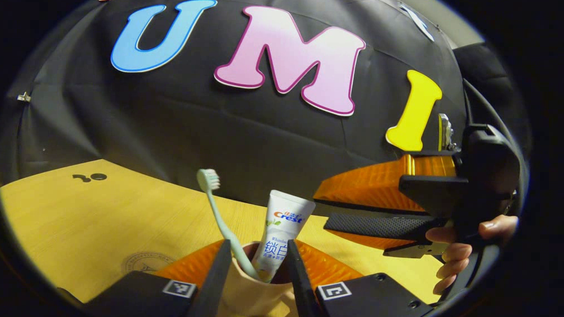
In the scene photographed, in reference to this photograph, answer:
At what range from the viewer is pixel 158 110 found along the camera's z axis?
0.37 metres

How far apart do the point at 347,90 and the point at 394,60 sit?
23.6 centimetres

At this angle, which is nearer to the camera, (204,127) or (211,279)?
(211,279)

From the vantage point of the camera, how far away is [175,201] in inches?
14.73

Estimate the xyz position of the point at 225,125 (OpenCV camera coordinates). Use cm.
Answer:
(-13.6, -9.2, 41.4)

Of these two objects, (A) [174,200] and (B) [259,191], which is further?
(B) [259,191]

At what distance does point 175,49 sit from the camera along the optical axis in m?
0.32

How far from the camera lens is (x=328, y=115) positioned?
42.9cm

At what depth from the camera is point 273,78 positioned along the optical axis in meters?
0.39

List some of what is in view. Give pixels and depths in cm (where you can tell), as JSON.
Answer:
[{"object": "mint toothbrush", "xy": [232, 240]}, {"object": "beige cup", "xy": [254, 294]}, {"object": "coaster", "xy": [146, 262], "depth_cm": 15.6}, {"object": "white toothpaste tube", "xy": [280, 234]}]

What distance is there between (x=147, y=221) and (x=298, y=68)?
507 millimetres

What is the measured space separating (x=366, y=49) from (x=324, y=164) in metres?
0.41

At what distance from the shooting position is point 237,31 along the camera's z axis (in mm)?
335

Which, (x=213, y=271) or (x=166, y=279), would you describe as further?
(x=213, y=271)

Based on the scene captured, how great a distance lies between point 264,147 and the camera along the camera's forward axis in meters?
0.44

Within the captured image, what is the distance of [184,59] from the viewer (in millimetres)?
338

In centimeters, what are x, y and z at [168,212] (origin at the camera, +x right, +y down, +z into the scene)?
(-24.3, 13.4, 31.5)

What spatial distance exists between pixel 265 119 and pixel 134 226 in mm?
388
